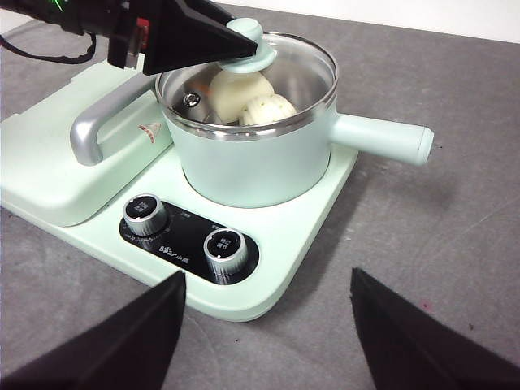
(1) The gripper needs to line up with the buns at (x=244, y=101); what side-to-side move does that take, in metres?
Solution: 0.021 metres to the left.
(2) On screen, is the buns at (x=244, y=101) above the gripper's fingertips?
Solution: Yes.
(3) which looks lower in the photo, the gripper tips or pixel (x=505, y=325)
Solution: Pixel (x=505, y=325).
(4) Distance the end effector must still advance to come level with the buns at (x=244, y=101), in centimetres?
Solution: Roughly 25.6 centimetres.
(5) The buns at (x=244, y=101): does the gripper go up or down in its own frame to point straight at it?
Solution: Up.
